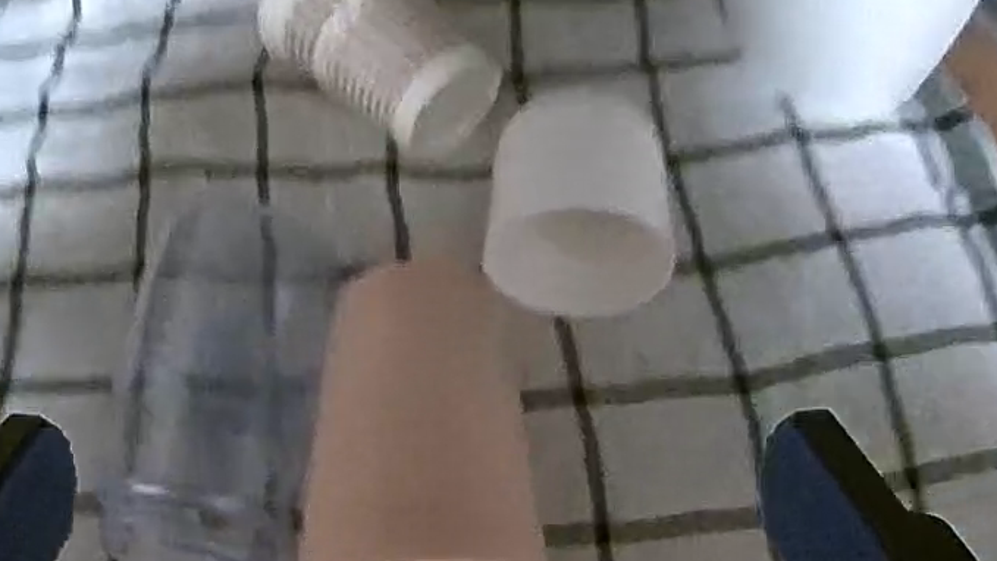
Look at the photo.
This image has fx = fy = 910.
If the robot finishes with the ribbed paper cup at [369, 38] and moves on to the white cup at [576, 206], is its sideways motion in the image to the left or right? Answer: right
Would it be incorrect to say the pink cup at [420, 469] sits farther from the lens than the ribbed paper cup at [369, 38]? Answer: yes
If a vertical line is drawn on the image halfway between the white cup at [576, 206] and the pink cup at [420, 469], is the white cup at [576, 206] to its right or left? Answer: right
